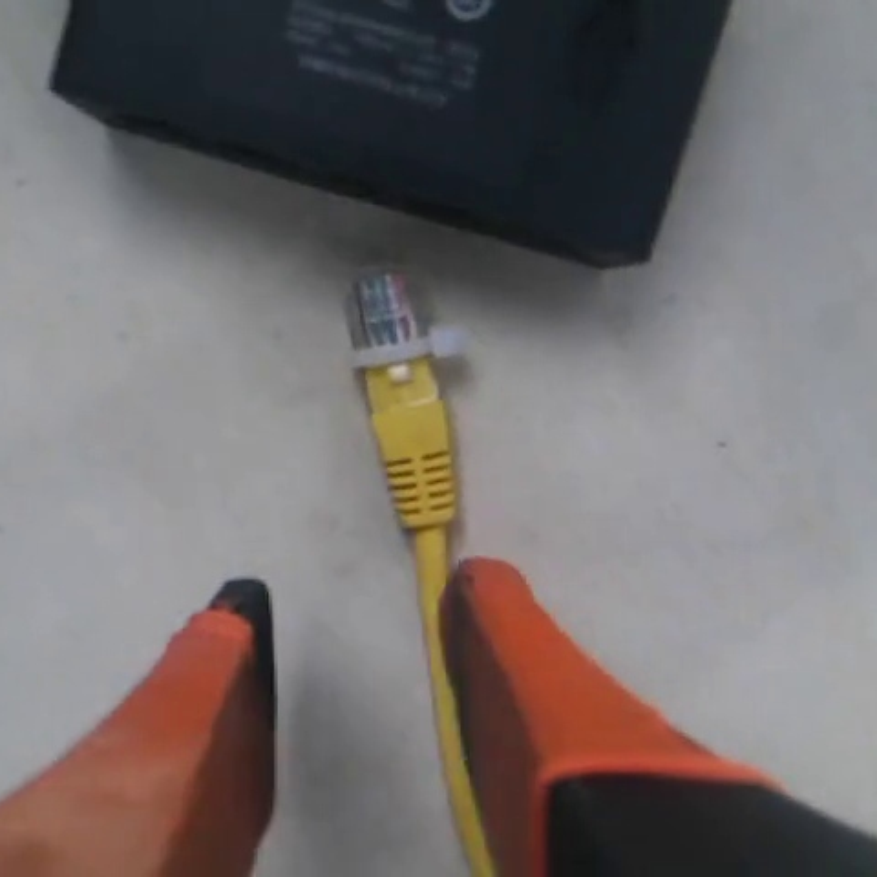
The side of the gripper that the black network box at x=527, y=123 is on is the right.
